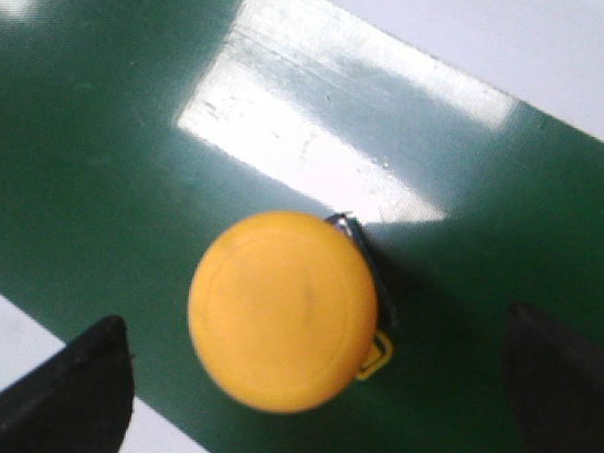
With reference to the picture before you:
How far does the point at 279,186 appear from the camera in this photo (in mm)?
182

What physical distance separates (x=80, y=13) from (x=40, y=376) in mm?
155

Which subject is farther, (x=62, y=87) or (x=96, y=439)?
(x=62, y=87)

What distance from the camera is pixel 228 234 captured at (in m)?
0.118

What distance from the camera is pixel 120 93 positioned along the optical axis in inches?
7.68

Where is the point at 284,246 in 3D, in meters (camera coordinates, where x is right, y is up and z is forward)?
(-0.004, -0.004, 0.112)

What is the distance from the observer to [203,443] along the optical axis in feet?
0.603

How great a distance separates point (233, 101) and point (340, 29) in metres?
0.044

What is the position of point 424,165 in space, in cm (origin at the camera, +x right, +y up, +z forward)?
(3.9, 2.0, 17.3)

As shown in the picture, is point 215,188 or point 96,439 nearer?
point 96,439

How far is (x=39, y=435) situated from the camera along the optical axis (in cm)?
8.1

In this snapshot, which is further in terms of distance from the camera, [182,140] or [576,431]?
[182,140]

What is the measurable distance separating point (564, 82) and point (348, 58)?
112 mm

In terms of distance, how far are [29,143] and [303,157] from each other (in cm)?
10.2

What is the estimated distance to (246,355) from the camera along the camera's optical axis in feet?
0.362

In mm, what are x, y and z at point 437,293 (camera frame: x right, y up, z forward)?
(43, -21, 171)

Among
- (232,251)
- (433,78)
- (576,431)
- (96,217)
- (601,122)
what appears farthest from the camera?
(601,122)

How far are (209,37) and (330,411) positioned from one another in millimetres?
132

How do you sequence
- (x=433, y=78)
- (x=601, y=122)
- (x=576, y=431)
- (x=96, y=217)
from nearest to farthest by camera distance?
(x=576, y=431) → (x=433, y=78) → (x=96, y=217) → (x=601, y=122)

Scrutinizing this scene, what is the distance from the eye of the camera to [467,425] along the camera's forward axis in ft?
0.551

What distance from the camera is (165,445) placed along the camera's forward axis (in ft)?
0.837

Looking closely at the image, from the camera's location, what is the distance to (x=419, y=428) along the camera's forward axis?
0.560ft

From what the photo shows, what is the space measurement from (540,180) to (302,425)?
0.352ft
